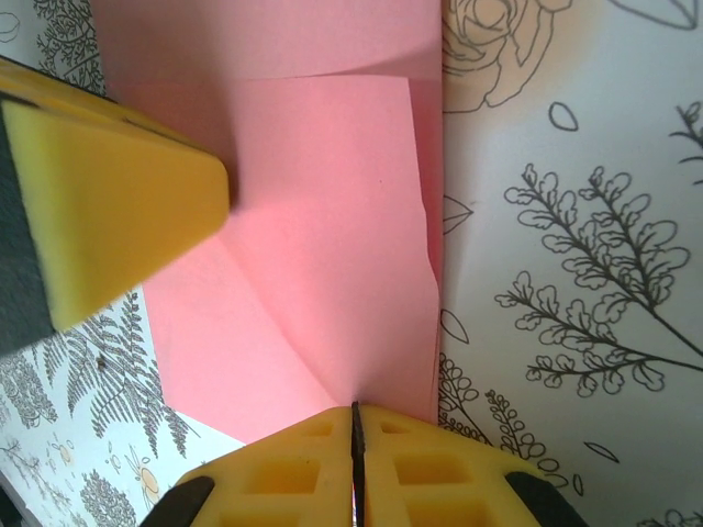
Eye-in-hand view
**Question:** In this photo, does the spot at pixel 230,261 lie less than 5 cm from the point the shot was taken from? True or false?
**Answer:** False.

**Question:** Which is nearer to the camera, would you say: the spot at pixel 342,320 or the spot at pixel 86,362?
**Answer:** The spot at pixel 342,320.

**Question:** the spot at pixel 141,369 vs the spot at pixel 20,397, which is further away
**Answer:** The spot at pixel 20,397.

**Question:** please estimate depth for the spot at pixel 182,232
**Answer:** Around 8.4 cm.

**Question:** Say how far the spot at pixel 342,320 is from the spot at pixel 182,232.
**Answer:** Around 3.6 cm.

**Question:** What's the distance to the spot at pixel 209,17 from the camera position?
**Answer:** Around 8.7 cm.

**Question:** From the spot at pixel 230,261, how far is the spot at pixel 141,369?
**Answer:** Around 6.9 cm.

